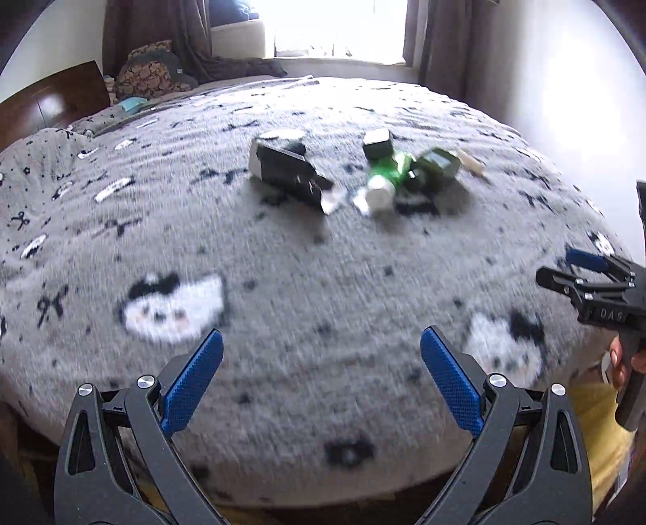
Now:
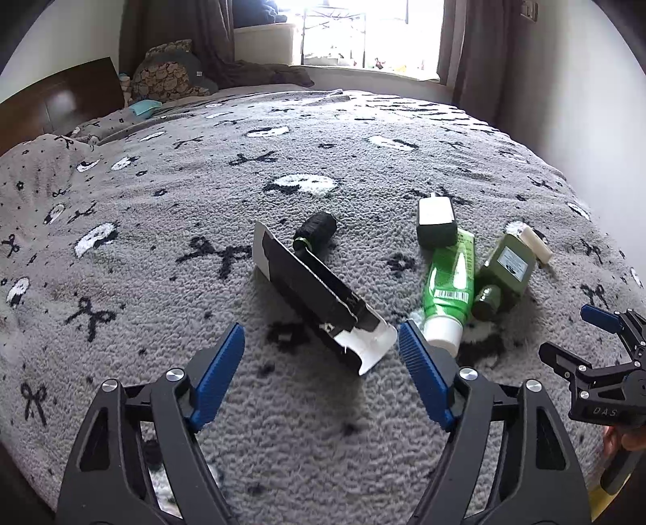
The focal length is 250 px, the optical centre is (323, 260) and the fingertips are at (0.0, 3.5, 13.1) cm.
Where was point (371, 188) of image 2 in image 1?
[332, 133]
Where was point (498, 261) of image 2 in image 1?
[424, 157]
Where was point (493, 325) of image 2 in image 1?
[424, 196]
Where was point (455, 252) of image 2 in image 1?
[392, 159]
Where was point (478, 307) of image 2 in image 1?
[408, 182]
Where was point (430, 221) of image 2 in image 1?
[371, 141]
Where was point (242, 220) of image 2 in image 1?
[238, 157]
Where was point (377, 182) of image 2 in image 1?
[337, 130]
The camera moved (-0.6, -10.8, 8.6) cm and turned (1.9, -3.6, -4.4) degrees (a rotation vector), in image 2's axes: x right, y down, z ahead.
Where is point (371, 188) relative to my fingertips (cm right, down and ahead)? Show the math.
In image 1: (332, 133)
Lens distortion: too large to triangulate
Depth by eye ≈ 30.4 cm
Right of the camera ≈ 6.1 cm
Down from the camera ≈ -9.1 cm
Offset = (right, down, depth) - fingertips = (6.1, -9.1, 30.4) - (0.0, 3.5, 13.1) = (6.1, -12.6, 17.3) cm
Would closing now pinch that exact spot? no
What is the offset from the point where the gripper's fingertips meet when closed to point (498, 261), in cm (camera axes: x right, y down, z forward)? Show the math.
In image 1: (424, 157)
Lens distortion: too large to triangulate
Depth by eye ≈ 18.1 cm
Right of the camera ≈ 15.5 cm
Down from the camera ≈ 0.1 cm
Offset = (right, down, depth) - fingertips = (15.5, 0.1, 18.1) - (0.0, 3.5, 13.1) = (15.5, -3.4, 5.0) cm
Would closing now pinch that exact spot? no
